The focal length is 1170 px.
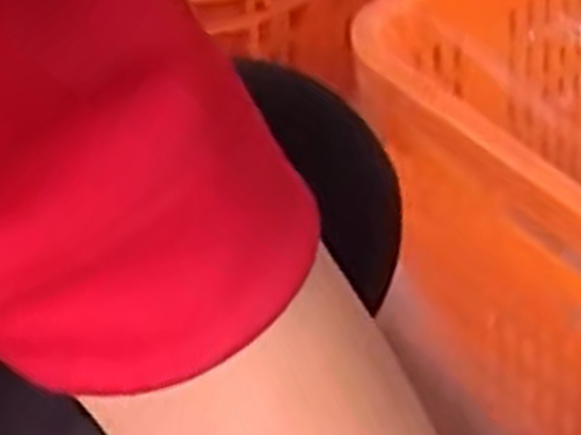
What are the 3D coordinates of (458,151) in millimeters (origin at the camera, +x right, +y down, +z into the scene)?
(87, -34, 603)

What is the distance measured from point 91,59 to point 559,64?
1.879 ft

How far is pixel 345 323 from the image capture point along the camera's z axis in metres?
0.328

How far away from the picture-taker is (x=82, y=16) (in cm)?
25.9

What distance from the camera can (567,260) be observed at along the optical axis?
0.582 meters

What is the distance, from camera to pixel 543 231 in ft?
1.909

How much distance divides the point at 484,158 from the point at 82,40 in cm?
35.4

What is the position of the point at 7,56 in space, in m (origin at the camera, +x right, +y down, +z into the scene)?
(-0.057, -0.033, 0.253)

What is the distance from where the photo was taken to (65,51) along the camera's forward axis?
0.258 metres

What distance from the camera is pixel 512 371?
2.318 feet

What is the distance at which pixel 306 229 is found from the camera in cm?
30.4

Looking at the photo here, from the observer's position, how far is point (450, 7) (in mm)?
707

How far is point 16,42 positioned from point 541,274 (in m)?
0.417

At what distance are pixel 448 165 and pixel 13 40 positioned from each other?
399mm

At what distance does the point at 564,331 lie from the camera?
2.069 feet

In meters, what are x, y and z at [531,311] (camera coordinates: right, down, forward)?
(0.136, 0.053, 0.650)

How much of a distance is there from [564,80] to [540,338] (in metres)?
0.220
